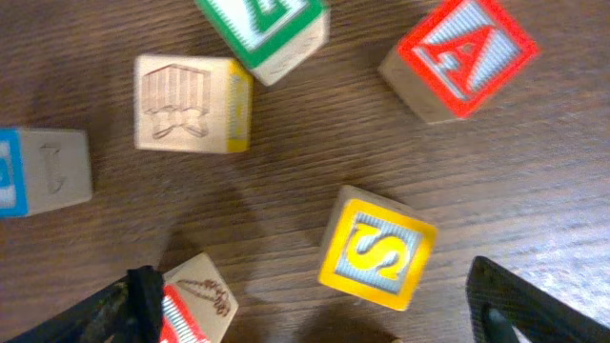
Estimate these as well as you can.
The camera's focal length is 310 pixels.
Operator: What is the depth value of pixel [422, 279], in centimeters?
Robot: Around 13.1 cm.
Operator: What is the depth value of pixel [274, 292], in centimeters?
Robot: Around 13.6 cm.
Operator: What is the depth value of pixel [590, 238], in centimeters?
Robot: Around 12.4 cm.
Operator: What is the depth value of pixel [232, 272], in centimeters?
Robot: Around 13.6 cm.
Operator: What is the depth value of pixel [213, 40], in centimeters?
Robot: Around 12.6 cm.
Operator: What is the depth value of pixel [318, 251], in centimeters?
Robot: Around 13.3 cm.
